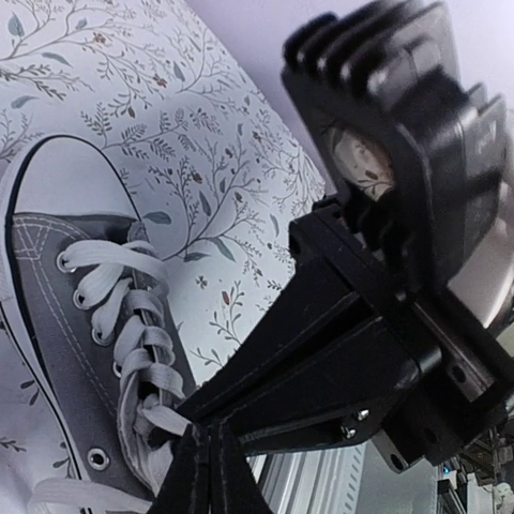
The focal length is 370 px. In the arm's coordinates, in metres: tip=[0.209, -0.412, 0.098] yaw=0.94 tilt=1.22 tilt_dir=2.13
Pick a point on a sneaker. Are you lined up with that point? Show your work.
Sneaker: pixel (77, 272)
Where the gripper would land if it went straight down: (122, 443)
Gap right in the picture ≈ -0.029 m
Gap up in the picture ≈ 0.060 m
Picture right, in the arm's axes = (cos(yaw), sin(yaw)) = (cos(0.94), sin(0.94)) = (0.590, 0.808)
Picture up, in the arm's axes = (-sin(yaw), cos(yaw)) = (-0.808, 0.590)
Move = gap right × picture right + gap up × picture up = -0.029 × (0.590, 0.808) + 0.060 × (-0.808, 0.590) = (-0.066, 0.012) m
Goal = tip + move = (0.209, -0.412) + (-0.066, 0.012) = (0.143, -0.400) m
Distance to move = √((-0.066)² + 0.012²) = 0.067 m
Lined up (within 0.02 m)? 0.067 ≥ 0.02, so no
